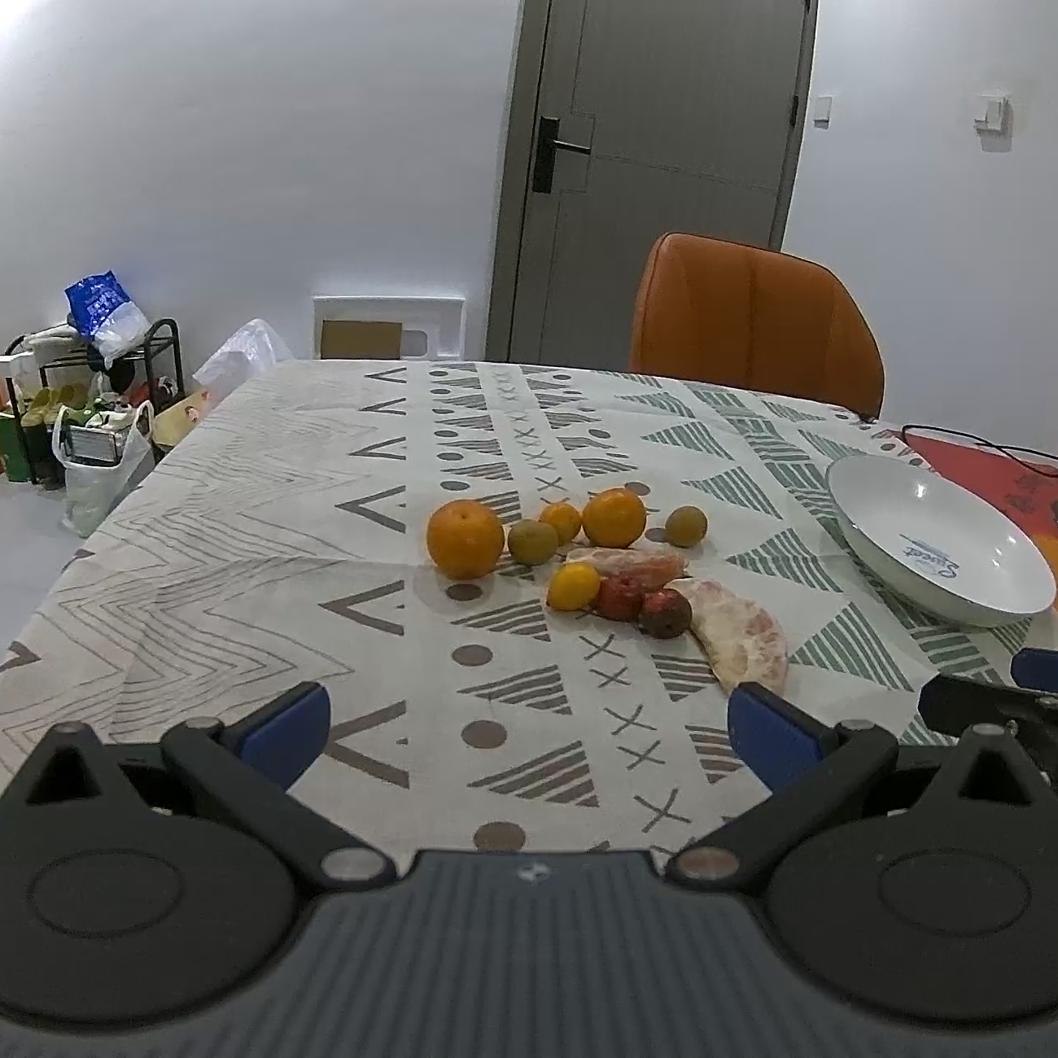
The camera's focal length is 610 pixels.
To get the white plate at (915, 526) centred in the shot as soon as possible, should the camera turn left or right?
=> Right
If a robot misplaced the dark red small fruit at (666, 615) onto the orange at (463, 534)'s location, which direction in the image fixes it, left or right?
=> Right
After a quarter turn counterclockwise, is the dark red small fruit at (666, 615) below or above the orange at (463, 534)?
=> Above
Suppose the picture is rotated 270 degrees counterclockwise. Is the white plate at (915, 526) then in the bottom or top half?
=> Bottom
